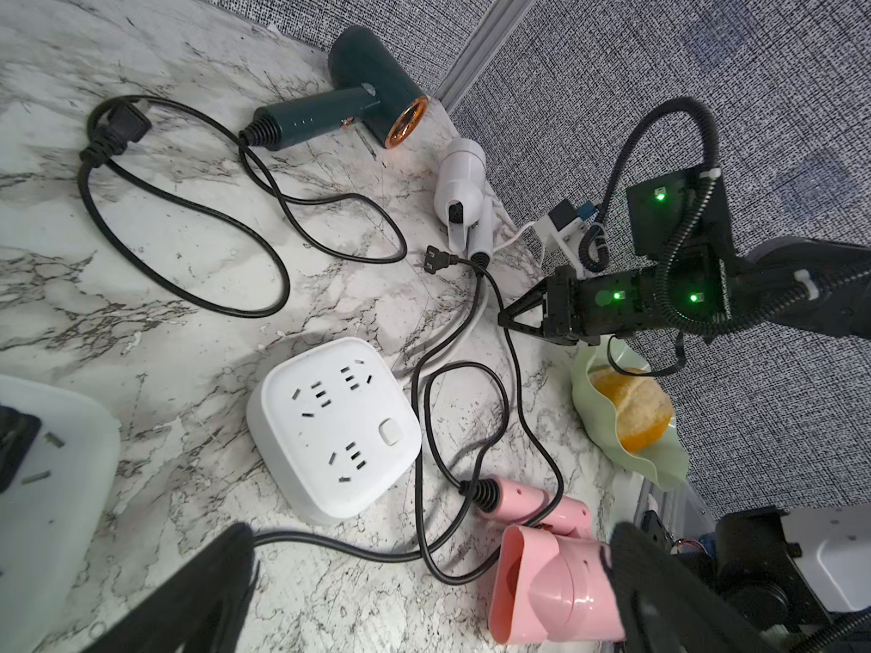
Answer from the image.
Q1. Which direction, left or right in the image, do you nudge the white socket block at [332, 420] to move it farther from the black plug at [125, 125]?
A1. Right.

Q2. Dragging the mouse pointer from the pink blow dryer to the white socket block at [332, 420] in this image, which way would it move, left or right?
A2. Left.

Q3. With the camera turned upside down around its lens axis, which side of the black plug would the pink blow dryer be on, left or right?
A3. Left.

